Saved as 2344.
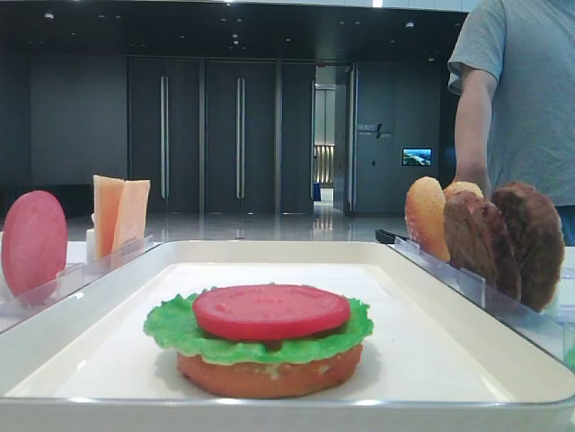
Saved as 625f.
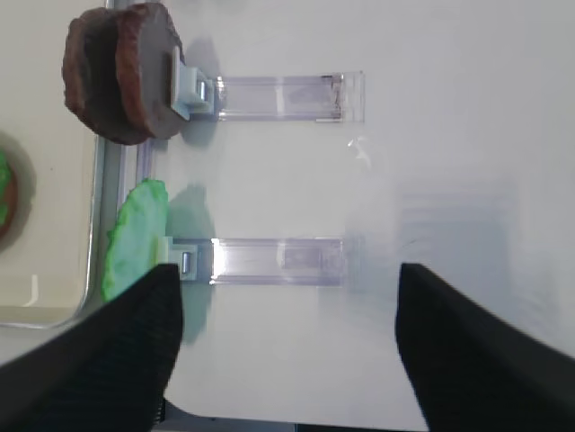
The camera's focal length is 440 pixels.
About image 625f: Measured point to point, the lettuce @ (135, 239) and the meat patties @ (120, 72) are 3.9 inches apart.
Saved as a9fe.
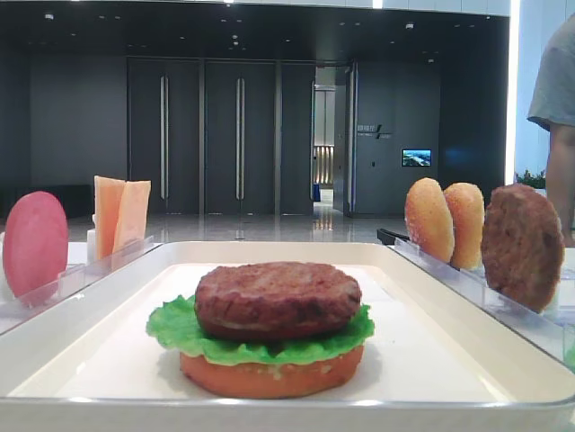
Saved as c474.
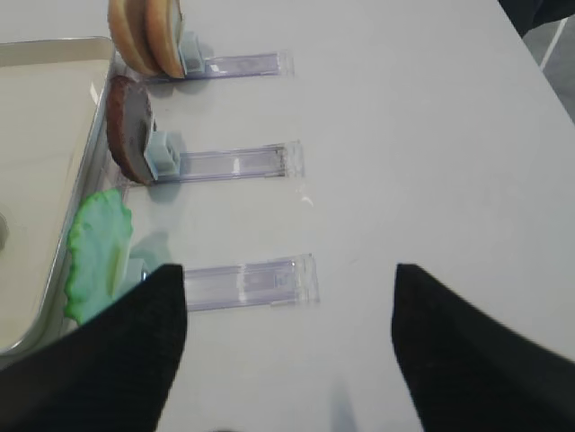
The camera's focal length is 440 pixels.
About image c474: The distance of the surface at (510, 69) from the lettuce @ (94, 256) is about 18.1 inches.
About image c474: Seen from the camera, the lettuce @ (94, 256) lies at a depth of 10.7 inches.
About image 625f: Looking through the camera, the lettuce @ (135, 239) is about 10.3 inches away.
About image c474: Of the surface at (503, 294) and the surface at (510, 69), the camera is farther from the surface at (510, 69).
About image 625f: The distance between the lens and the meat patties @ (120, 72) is 10.3 inches.
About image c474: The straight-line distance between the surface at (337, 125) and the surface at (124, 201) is 8.7 inches.
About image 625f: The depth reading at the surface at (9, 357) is 13.5 inches.
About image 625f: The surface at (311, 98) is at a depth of 13.5 inches.
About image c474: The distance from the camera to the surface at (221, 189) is 16.0 inches.
